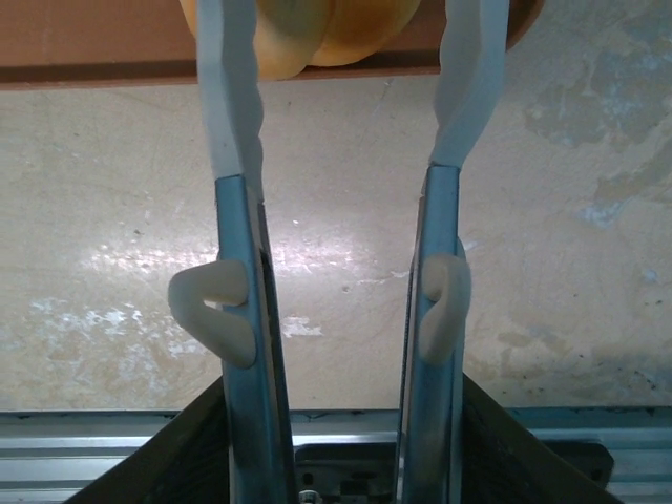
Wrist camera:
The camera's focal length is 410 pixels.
- farther one between the brown tray at (93, 42) and the glossy golden pastry at (315, 42): The brown tray.
- nearest to cam (pixel (156, 108)|pixel (558, 324)): Pixel (156, 108).
- pixel (124, 54) distance to camera: 167mm.
- Euclidean the brown tray at (93, 42)–pixel (156, 108): 33mm.
- sensor-to-pixel (330, 447) distance: 257mm.
- depth to pixel (354, 461): 254mm.
- camera depth of pixel (610, 185): 191mm.
